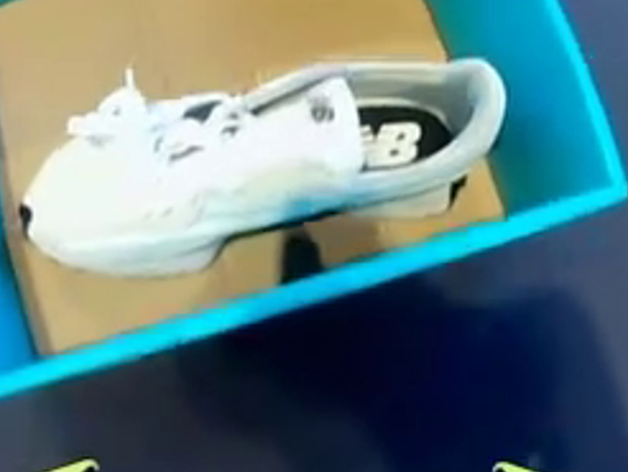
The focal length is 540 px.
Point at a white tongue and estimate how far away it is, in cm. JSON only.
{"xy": [310, 123], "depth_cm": 26.2}
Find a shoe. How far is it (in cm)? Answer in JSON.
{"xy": [151, 184], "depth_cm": 27.2}
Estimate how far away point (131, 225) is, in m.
0.287
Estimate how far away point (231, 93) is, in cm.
36.3
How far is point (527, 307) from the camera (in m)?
0.381
